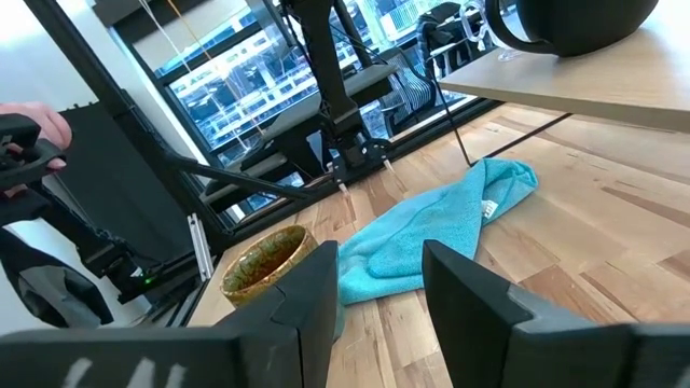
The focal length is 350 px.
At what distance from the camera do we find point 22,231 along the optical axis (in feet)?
7.68

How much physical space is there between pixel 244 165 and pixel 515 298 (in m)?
1.21

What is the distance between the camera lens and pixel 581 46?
0.971 ft

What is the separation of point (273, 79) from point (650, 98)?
356.7 centimetres

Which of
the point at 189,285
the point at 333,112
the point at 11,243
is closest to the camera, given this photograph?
the point at 333,112

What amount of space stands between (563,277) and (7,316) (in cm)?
295.8

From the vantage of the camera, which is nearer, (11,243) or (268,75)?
(11,243)

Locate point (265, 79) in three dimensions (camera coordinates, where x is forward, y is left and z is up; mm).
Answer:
(3446, 846, 1139)

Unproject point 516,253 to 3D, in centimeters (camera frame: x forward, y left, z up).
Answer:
(34.9, -16.6, -6.0)

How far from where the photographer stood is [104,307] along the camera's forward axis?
2469mm

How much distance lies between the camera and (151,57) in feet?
10.70

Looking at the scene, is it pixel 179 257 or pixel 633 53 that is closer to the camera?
pixel 633 53

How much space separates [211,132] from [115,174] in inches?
38.84

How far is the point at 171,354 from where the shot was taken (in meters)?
0.03

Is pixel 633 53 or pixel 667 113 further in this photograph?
pixel 633 53

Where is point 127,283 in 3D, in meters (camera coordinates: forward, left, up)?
(0.820, 0.530, -0.213)

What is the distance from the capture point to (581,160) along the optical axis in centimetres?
43.1

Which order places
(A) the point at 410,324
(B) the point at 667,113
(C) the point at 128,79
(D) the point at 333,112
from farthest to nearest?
(C) the point at 128,79 > (D) the point at 333,112 > (A) the point at 410,324 > (B) the point at 667,113

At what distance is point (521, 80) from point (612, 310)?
0.21 metres

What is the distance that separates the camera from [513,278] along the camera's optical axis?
324 mm

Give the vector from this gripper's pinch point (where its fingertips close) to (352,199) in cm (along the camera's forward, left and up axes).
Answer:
(58.0, 0.9, 0.7)

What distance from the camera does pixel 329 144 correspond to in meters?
0.77

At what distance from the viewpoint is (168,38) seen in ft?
10.56

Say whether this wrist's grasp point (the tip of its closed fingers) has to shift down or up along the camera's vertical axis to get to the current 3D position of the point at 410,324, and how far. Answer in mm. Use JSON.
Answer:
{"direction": "down", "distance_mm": 108}

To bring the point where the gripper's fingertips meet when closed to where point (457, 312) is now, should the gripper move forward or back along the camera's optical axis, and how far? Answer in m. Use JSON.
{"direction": "back", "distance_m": 0.029}

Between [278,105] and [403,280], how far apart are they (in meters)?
3.39

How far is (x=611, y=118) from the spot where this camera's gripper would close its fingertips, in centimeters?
19.3
